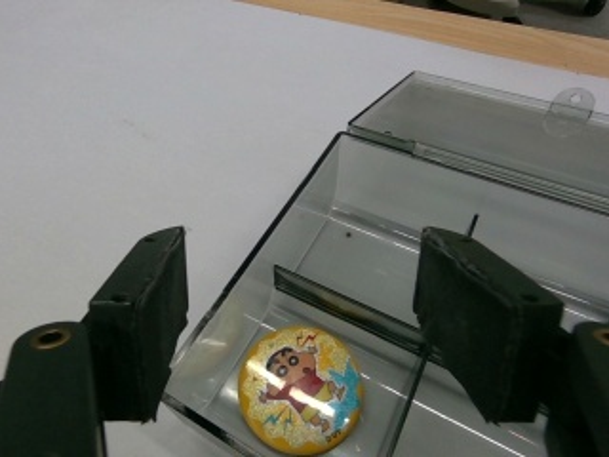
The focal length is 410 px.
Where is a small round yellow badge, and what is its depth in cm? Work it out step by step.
Position in the image: (301, 395)
Endpoints: (238, 390), (362, 390)
Apparent size = 362 - 238 = 124 px
Actual size ~ 4.2 cm
Distance = focal length * actual size / apparent size = 410 * 4.2 / 124 = 13.9 cm
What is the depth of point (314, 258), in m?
0.181
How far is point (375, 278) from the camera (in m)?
0.173
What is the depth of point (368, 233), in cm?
18.7
